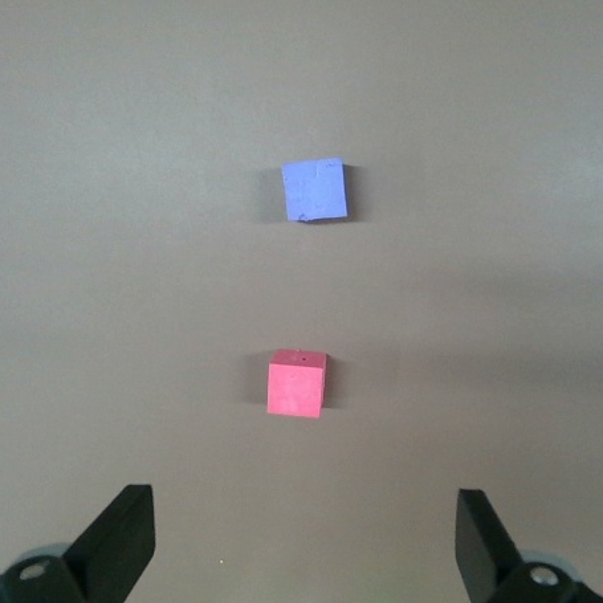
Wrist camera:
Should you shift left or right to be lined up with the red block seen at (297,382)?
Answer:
Left
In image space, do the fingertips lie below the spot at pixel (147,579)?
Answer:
No
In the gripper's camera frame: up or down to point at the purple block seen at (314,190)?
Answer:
Up
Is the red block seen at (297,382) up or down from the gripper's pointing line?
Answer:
Down
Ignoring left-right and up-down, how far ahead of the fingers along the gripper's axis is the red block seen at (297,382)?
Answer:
404 mm
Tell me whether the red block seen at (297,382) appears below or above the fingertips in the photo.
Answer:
Above
